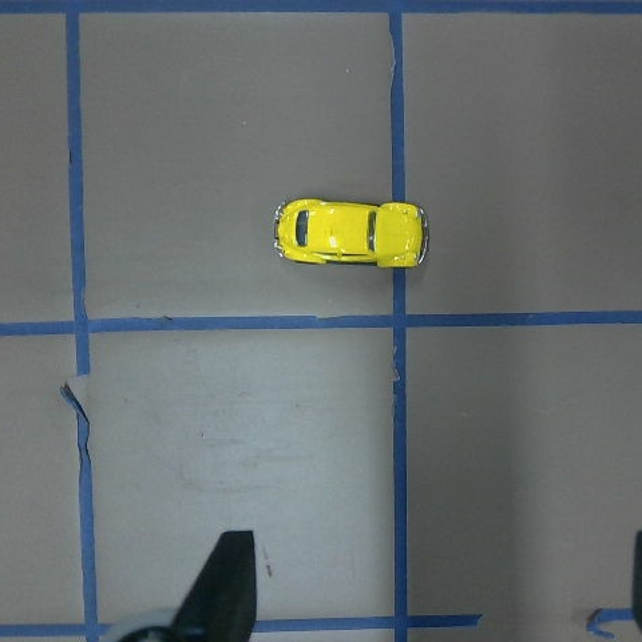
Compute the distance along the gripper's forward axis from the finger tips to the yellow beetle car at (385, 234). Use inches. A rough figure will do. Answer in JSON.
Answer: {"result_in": 11}
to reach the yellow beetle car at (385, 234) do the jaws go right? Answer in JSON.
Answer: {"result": false}
